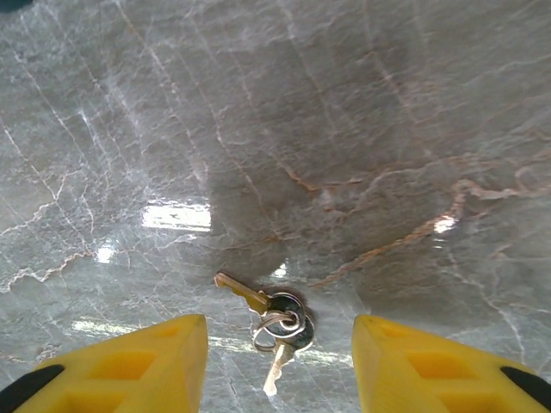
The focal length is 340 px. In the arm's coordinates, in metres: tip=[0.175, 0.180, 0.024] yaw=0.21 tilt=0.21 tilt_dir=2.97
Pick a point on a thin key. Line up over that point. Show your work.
Thin key: pixel (256, 300)
Going straight down, the gripper lands at: (286, 307)
Error right in the picture ≈ -0.009 m
Error up in the picture ≈ 0.001 m
Picture right, in the arm's axes = (cos(yaw), sin(yaw)) = (cos(0.21), sin(0.21)) = (0.978, 0.208)
Picture up, in the arm's axes = (-sin(yaw), cos(yaw)) = (-0.208, 0.978)
Move = error right · picture right + error up · picture up = -0.009 · (0.978, 0.208) + 0.001 · (-0.208, 0.978) = (-0.009, -0.001) m
Target = tip + move = (0.175, 0.180) + (-0.009, -0.001) = (0.166, 0.179) m
Length of the move = √((-0.009)² + (-0.001)²) = 0.009 m
Already lined up (within 0.02 m)? 0.009 < 0.02, so yes
